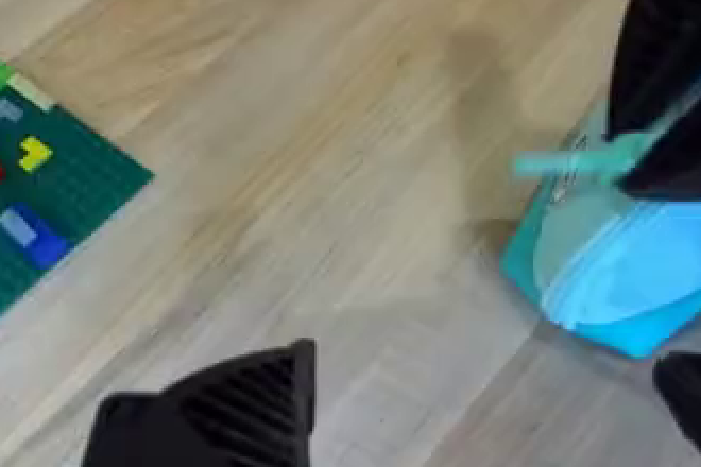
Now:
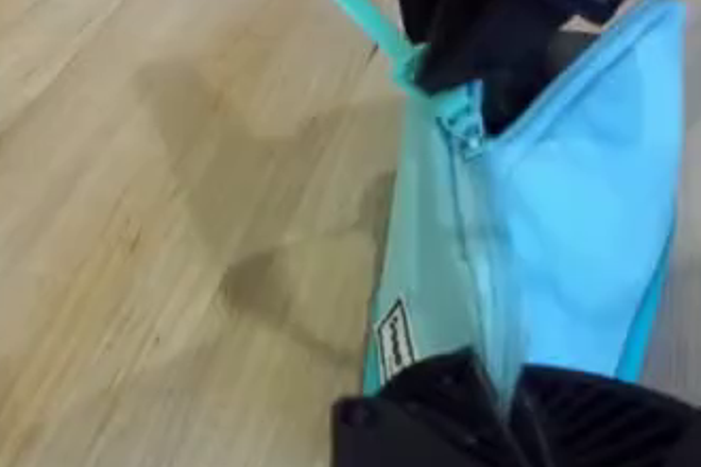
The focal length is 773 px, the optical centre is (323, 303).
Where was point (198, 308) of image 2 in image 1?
[433, 115]
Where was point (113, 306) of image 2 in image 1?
[376, 99]
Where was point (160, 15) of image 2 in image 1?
out of view
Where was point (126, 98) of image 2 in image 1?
out of view
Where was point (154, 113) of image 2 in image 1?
out of view
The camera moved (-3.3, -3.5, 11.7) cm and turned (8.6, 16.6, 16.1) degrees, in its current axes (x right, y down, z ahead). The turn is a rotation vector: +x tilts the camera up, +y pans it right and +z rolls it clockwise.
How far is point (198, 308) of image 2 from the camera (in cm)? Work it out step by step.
Same point in image 1: (433, 115)
Lens distortion: small
Without the rotation = (433, 115) rotated by (-8.6, -16.6, -16.1) degrees = (170, 241)
Shift in y = 241 - 308 = -67 px
Pixels from centre = 241 - 303 = -62 px
Depth = (focal length * move down - pixels from centre * move ahead) / shift = (773 * (-3.5) - (-62) * 11.7) / (-67) = (-2705.5 - (-725.4)) / (-67) = -1980.1 / (-67) = 29.6 cm
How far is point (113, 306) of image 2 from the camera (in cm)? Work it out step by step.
Same point in image 1: (376, 99)
Lens distortion: small
Without the rotation = (376, 99) rotated by (-8.6, -16.6, -16.1) degrees = (110, 239)
Shift in y = 239 - 306 = -67 px
Pixels from centre = 239 - 303 = -64 px
Depth = (focal length * move down - pixels from centre * move ahead) / shift = (773 * (-3.5) - (-64) * 11.7) / (-67) = (-2705.5 - (-748.8)) / (-67) = -1956.7 / (-67) = 29.2 cm
